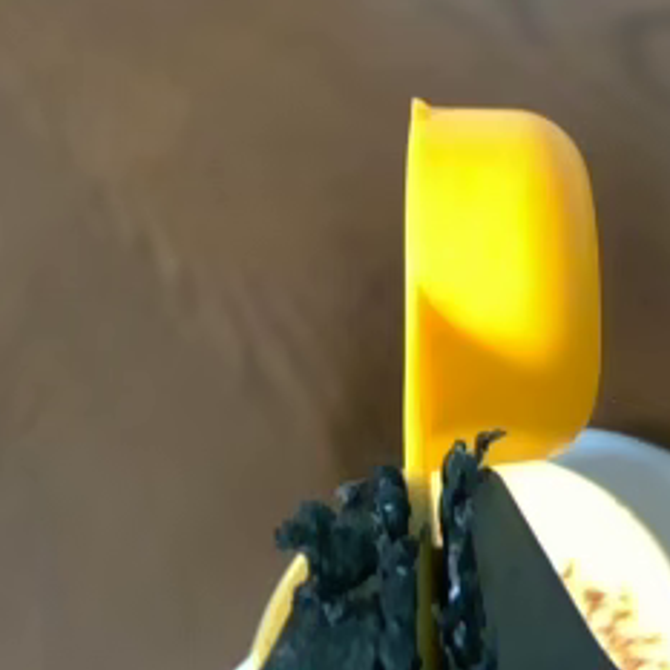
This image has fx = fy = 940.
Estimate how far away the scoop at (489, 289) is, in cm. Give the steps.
Physical span ≈ 3.0 cm
Edge pixels: (408, 288), (600, 291)
Span in pixels = √((600 - 408)² + (291 - 288)²) = 192 px
Depth = focal length · physical span / span in pixels = 940 · 3.0 / 192 = 14.7 cm
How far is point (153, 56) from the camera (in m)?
0.653
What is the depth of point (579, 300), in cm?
13.9
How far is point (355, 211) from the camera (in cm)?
46.9
